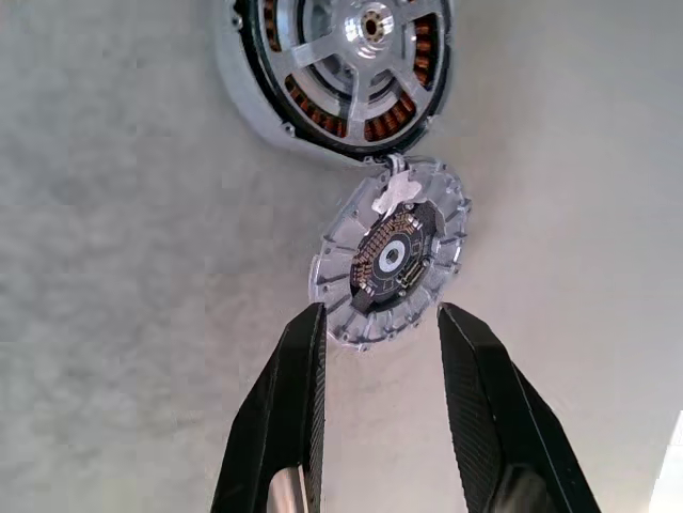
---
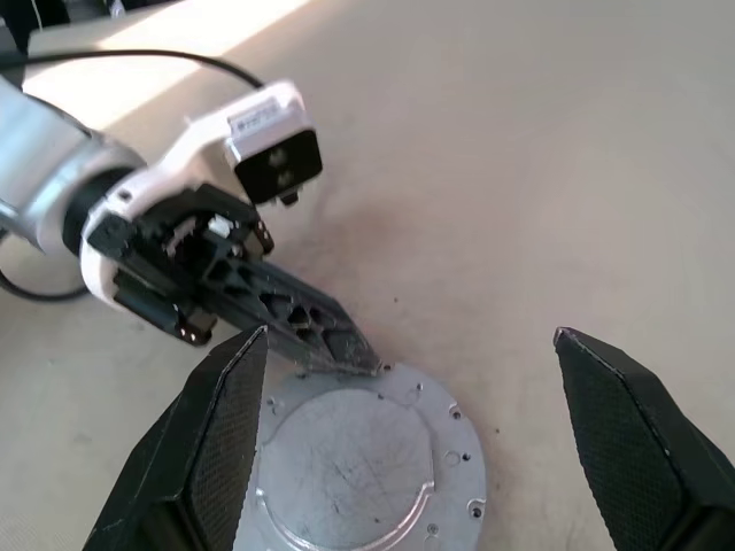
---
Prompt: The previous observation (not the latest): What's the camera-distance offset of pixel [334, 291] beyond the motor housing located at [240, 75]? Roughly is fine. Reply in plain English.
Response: by 34mm

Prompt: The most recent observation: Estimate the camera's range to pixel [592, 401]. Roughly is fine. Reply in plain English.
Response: The depth is 85mm.

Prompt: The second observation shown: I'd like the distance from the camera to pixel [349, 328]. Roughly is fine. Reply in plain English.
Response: Roughly 174mm from the viewpoint.

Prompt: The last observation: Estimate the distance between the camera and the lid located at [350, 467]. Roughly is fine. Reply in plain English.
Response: Approximately 165mm.

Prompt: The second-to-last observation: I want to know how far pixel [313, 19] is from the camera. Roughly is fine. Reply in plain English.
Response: About 119mm.

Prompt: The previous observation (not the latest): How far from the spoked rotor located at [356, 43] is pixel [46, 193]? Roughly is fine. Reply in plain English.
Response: Roughly 97mm.

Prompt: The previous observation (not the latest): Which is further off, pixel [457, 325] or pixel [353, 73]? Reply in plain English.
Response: Pixel [353, 73], by depth.

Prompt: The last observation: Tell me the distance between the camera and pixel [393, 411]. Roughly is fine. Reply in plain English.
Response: 174mm from the camera.

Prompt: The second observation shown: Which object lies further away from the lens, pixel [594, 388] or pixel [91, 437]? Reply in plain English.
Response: Pixel [91, 437] lies farther out.

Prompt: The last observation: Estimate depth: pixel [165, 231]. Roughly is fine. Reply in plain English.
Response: Somewhere near 169mm.

